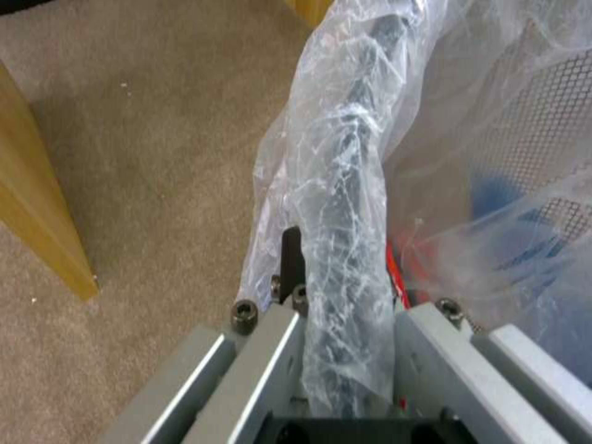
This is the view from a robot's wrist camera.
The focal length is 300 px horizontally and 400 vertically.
Is the point at <39, 97> located more distant from the camera compared to the point at <211, 383>?
Options: No | Yes
Yes
Is the point at <227, 67> located more distant from the camera compared to the point at <26, 299>?
Options: No | Yes
Yes
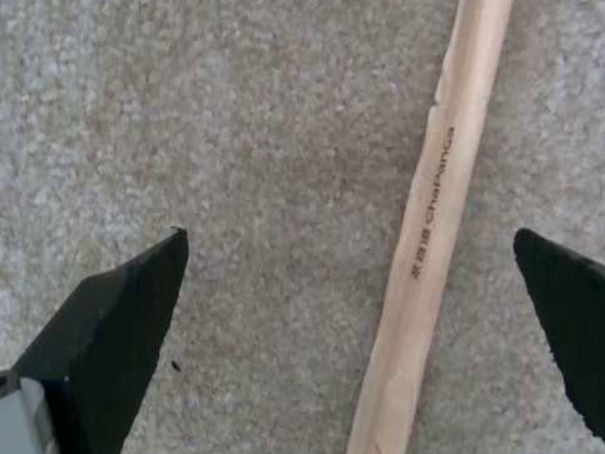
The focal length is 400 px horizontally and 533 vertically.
Is the point at <545, 253> located more distant from the camera compared to the wooden stick at <420, 229>?
Options: No | Yes
No
